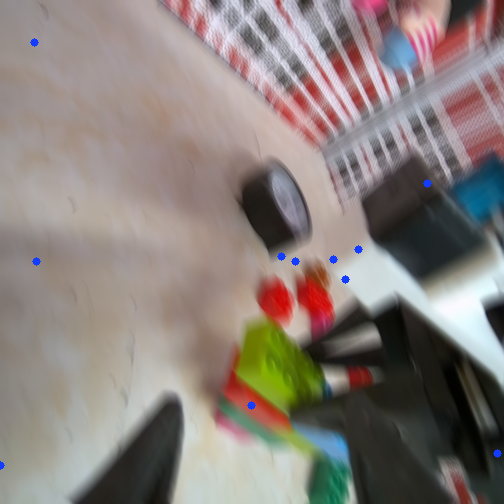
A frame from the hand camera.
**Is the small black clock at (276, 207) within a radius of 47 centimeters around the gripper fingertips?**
Yes

